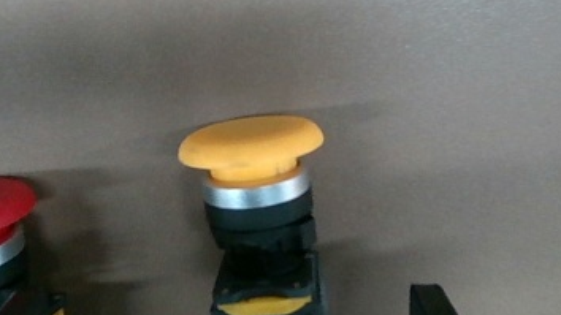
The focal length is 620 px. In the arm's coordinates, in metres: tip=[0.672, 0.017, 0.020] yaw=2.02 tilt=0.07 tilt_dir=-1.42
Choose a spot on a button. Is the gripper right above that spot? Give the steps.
Button: pixel (254, 265)
Where the gripper would land: (229, 298)
Gap right in the image ≈ 0.007 m
Gap up in the image ≈ 0.009 m
Image right, in the arm's axes = (cos(yaw), sin(yaw)) = (cos(2.02), sin(2.02)) = (-0.434, 0.901)
Image up, in the arm's axes = (-sin(yaw), cos(yaw)) = (-0.901, -0.434)
Move = gap right × image right + gap up × image up = 0.007 × (-0.434, 0.901) + 0.009 × (-0.901, -0.434) = (-0.011, 0.002) m
New position = tip + move = (0.672, 0.017) + (-0.011, 0.002) = (0.661, 0.019) m
Length of the move = √((-0.011)² + 0.002²) = 0.011 m
Lined up (within 0.02 m)? 0.011 < 0.02, so yes
